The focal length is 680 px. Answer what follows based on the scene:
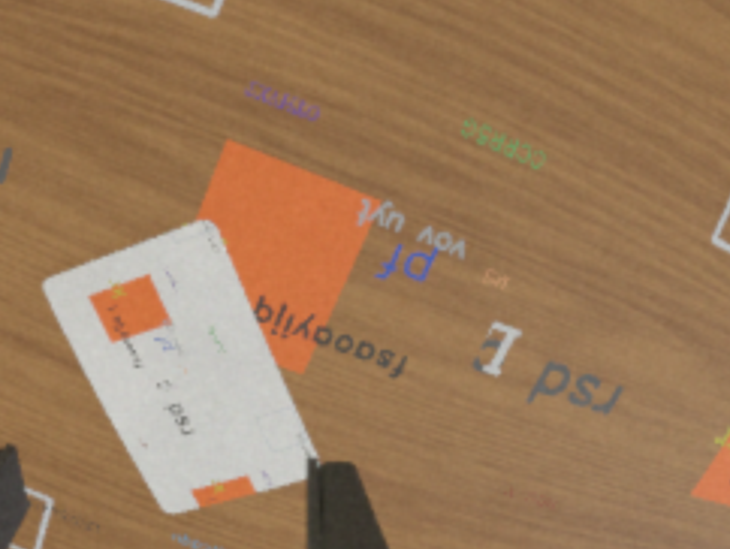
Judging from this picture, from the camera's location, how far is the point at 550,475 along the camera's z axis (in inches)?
8.31

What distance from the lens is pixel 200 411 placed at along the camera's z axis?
0.192 metres

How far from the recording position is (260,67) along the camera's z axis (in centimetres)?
16.2

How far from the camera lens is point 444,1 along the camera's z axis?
0.526 feet

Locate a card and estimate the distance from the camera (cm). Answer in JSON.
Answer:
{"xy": [182, 369], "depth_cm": 18.7}

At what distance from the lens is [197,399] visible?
190 mm

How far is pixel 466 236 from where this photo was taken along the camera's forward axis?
0.181 m
